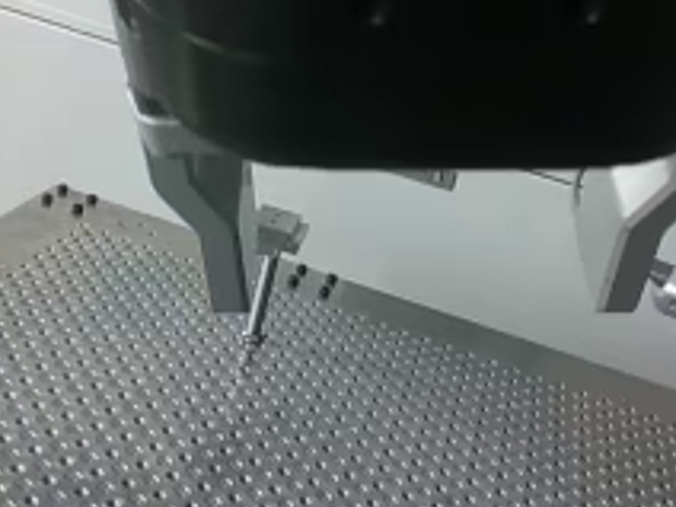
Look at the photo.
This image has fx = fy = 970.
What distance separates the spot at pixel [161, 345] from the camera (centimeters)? That's 72.3 cm.
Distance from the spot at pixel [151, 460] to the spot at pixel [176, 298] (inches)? roughly 8.3 in
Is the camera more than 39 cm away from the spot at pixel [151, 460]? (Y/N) Y
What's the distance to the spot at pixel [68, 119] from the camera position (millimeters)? Maybe 1420 mm.
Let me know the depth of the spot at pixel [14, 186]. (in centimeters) It's about 149.3 cm away.
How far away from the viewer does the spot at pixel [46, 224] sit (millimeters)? About 850 mm.
